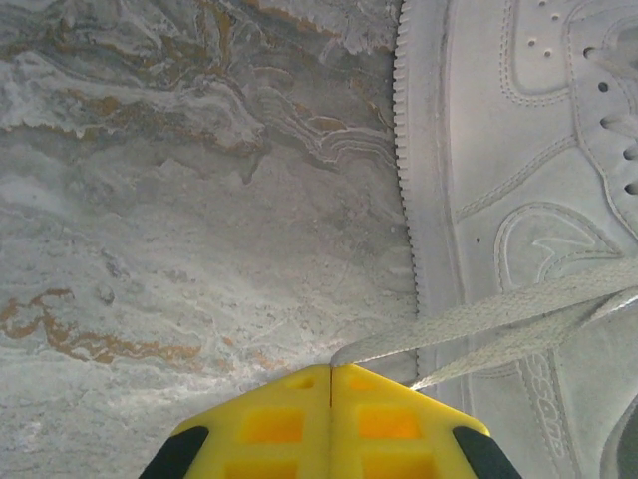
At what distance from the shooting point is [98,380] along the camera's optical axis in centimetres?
13.4

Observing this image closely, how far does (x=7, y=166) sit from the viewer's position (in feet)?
0.379

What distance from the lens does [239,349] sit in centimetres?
15.6

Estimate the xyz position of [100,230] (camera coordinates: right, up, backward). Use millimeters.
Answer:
(-74, 3, -129)

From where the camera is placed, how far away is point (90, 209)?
0.416ft

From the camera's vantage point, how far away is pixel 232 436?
0.202 feet

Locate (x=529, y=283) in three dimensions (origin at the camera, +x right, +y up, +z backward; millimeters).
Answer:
(75, -16, -142)

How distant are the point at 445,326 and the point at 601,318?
71mm

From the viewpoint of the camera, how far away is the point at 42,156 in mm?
119

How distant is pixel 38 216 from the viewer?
120 mm

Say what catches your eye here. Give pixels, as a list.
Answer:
- flat white lace (478, 314)

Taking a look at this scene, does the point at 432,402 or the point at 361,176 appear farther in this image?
the point at 361,176

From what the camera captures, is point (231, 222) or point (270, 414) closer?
point (270, 414)

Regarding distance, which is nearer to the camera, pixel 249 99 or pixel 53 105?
pixel 53 105

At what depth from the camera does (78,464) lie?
0.134 metres

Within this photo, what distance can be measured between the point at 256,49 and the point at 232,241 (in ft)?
0.239

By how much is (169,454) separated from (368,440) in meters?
0.030

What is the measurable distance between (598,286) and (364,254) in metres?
0.094
